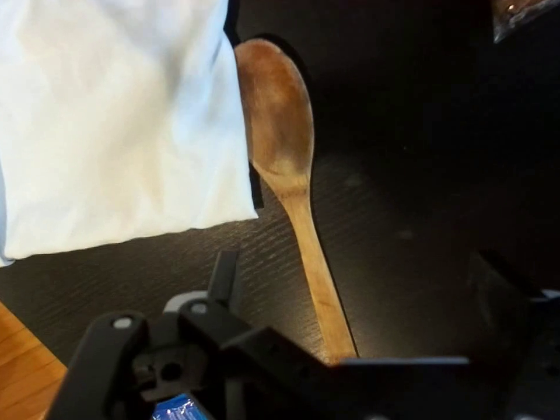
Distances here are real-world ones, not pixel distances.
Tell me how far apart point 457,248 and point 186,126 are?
0.596 feet

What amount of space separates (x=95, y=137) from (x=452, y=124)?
196 mm

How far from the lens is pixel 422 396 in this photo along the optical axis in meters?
0.086

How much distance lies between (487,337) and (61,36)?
318 millimetres

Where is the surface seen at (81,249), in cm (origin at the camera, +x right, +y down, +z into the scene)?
(-12.8, 2.6, 27.6)

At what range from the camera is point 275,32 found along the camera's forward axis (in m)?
0.229

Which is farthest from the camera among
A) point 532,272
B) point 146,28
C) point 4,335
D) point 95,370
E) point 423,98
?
point 4,335

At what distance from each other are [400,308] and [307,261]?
0.073m

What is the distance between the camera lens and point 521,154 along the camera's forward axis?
250mm

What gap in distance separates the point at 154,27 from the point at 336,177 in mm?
127

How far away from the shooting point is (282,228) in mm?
269

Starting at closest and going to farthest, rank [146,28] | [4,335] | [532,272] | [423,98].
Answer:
[146,28] → [423,98] → [532,272] → [4,335]

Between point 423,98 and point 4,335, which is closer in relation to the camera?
point 423,98

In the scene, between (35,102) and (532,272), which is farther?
(532,272)

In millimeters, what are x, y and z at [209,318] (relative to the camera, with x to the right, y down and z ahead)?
(-18, 28, 111)

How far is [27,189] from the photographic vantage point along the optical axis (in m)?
0.237

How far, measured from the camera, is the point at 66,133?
0.738 feet

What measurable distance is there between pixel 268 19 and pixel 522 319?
183 mm

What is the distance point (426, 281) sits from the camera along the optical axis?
0.923ft

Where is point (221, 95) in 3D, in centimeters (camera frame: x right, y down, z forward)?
(-3.0, -5.9, 22.2)

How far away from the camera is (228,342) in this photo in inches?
3.72

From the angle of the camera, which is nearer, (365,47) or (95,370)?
(95,370)

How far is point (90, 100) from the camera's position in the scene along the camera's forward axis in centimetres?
21.8
